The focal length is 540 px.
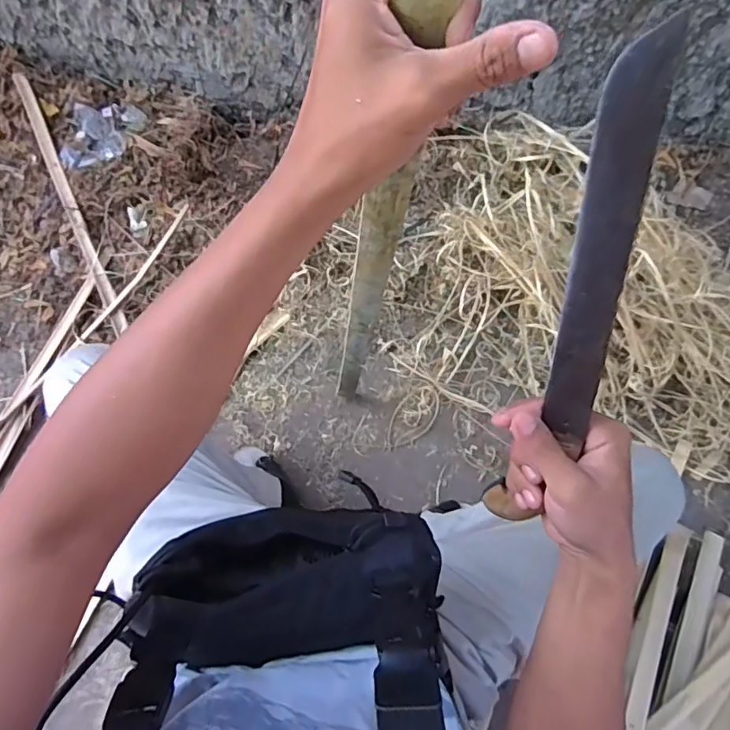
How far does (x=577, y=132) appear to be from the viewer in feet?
3.491

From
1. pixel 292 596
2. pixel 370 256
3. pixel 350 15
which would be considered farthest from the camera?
pixel 370 256

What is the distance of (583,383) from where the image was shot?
0.338 meters

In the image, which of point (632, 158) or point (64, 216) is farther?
point (64, 216)

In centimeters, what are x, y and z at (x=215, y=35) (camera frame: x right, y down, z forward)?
(-27.9, -61.4, 101.6)

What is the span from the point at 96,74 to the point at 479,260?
0.881m

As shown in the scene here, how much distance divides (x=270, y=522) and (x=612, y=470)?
250mm

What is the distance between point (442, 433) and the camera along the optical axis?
98.4 centimetres

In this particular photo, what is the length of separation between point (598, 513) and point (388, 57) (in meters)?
0.293

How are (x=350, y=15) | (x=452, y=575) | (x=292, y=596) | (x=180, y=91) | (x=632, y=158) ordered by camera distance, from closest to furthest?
(x=350, y=15) → (x=632, y=158) → (x=292, y=596) → (x=452, y=575) → (x=180, y=91)

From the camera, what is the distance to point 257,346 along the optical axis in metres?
1.024

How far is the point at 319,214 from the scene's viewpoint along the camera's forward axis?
0.917 feet

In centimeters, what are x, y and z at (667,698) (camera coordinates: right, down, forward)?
(43.6, 48.1, 78.6)

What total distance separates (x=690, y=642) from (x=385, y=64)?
943 mm

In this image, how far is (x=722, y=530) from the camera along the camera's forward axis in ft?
3.074

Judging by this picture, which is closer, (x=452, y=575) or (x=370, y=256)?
(x=370, y=256)

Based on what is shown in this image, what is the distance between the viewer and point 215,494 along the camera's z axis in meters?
0.637

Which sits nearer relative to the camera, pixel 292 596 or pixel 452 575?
pixel 292 596

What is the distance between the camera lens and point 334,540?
0.410 m

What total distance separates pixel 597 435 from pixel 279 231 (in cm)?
24.3

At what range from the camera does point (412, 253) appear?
3.340ft

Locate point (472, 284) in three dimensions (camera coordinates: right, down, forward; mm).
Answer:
(195, -145, 988)

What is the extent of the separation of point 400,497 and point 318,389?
247 mm
